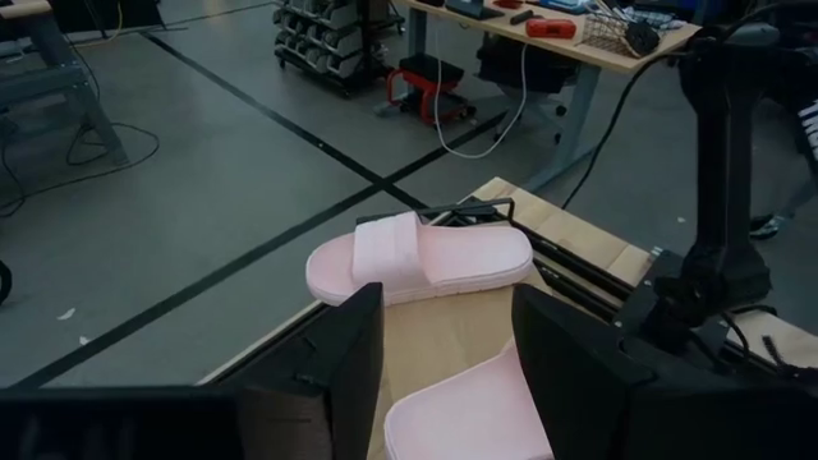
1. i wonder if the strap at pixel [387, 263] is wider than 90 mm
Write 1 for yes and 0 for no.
0
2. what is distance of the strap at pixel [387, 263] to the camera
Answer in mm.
413 mm
